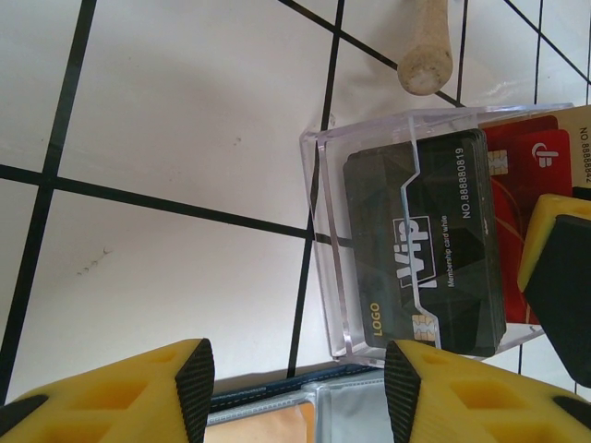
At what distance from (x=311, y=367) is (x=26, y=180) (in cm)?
12.9

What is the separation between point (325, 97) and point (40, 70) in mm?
111

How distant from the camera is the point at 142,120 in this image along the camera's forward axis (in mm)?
126

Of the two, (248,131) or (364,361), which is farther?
(364,361)

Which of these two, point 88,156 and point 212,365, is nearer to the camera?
point 212,365

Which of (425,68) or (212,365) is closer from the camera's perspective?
(212,365)

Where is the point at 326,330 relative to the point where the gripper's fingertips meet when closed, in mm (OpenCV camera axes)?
(14, 15, 74)

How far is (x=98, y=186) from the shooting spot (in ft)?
0.388

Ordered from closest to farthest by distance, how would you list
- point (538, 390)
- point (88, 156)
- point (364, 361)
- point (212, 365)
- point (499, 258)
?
point (538, 390) < point (212, 365) < point (88, 156) < point (499, 258) < point (364, 361)

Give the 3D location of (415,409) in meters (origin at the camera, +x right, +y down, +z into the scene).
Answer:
(0.024, 0.037, 0.072)

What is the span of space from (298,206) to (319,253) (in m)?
0.024

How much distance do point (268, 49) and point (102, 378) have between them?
0.448 ft

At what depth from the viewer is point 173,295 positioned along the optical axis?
0.130 m

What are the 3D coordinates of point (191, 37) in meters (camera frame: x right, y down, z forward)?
(-0.038, -0.070, 0.136)

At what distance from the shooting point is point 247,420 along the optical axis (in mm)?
145

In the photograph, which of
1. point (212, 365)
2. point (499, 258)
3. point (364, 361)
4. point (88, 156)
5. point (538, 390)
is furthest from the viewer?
point (364, 361)

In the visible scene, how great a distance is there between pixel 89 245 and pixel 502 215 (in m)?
0.161

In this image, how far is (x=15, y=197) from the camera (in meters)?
0.106

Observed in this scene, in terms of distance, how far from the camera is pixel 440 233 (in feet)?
0.461

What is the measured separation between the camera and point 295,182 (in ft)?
0.527

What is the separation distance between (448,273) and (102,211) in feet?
0.413

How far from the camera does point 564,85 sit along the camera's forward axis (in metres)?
0.318

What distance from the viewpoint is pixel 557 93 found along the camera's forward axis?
30.9 cm

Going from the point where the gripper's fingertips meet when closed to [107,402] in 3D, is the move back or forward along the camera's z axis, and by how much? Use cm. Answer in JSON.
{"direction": "back", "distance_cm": 2.2}

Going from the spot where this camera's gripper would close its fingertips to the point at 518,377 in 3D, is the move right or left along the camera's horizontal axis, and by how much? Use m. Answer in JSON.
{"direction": "right", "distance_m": 0.042}

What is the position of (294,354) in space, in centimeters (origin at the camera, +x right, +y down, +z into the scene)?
(0.0, 5.7, 15.7)

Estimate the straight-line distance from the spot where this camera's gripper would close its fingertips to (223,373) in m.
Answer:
0.059
